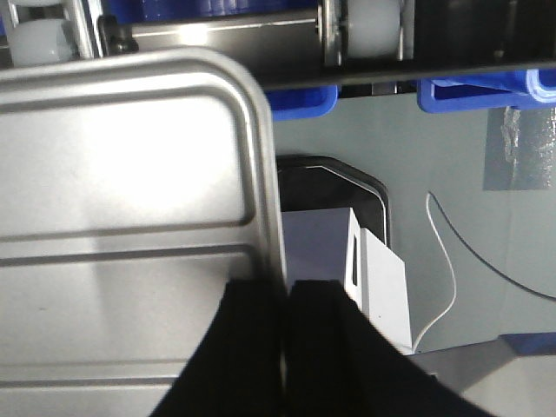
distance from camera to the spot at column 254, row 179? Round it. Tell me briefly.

The spot at column 254, row 179 sits about 12 centimetres away.

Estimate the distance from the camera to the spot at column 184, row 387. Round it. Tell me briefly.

It's roughly 7 centimetres from the lens.

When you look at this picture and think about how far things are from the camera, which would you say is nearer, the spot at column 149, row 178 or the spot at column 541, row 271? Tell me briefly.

Should be the spot at column 149, row 178.

